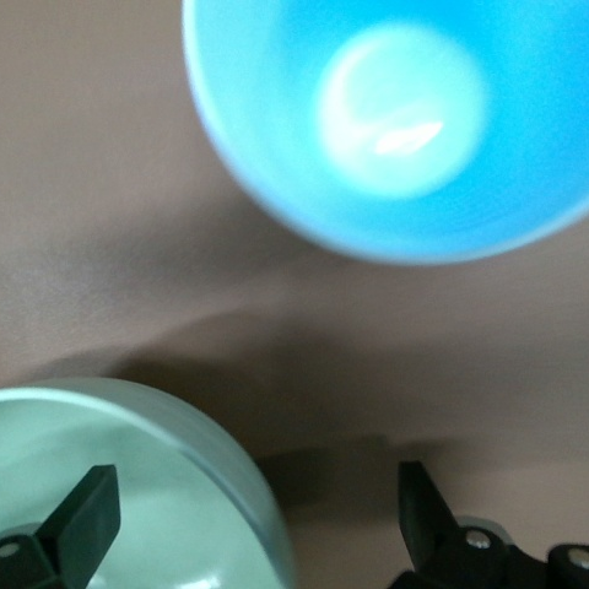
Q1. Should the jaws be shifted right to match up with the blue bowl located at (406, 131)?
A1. yes

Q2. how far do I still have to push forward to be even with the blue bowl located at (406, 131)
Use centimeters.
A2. 1.0 cm

